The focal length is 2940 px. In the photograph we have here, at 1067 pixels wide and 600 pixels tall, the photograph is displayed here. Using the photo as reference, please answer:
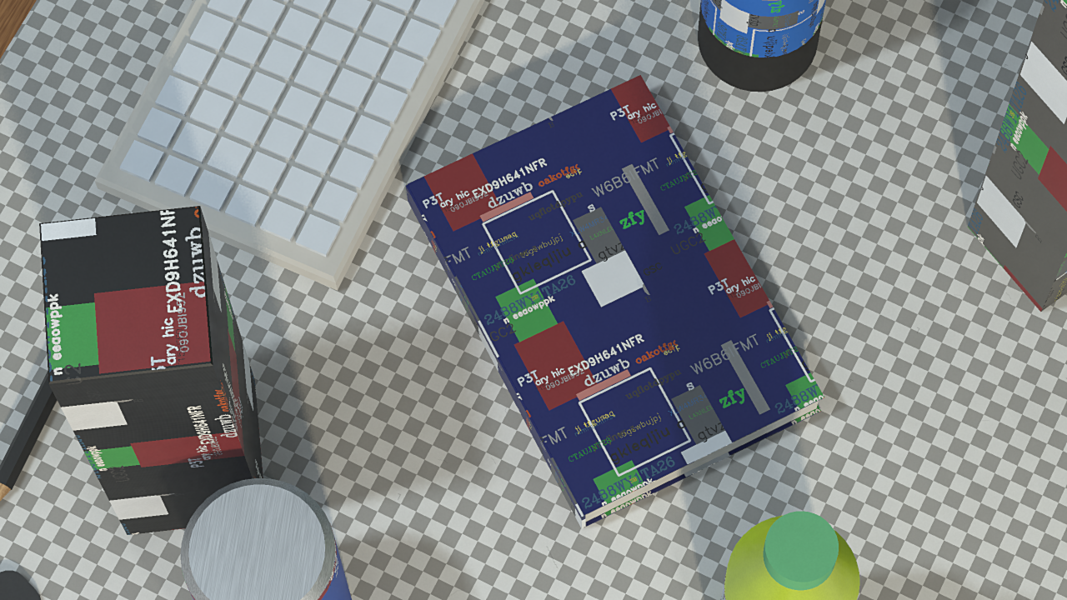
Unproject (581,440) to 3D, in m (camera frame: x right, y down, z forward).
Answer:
(0.022, 0.065, 1.367)

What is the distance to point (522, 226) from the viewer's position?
1405 millimetres

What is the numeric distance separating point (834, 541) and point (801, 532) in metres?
0.014

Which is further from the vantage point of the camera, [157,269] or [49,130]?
[49,130]

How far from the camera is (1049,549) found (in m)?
1.368

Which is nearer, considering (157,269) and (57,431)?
(157,269)

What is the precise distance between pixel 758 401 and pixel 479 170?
17.6cm

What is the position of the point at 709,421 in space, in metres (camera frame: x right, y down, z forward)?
(0.082, 0.057, 1.369)

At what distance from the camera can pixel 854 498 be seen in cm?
137.7

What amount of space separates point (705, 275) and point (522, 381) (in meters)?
0.102

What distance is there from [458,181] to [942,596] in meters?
0.302

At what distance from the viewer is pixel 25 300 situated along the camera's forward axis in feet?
4.651

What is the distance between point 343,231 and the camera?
1413mm

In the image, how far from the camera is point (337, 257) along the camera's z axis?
1408 mm

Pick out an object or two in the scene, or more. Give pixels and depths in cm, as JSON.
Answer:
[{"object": "book", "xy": [613, 300], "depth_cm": 139.1}]

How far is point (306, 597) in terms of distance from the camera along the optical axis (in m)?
1.239

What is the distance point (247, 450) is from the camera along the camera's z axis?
51.46 inches
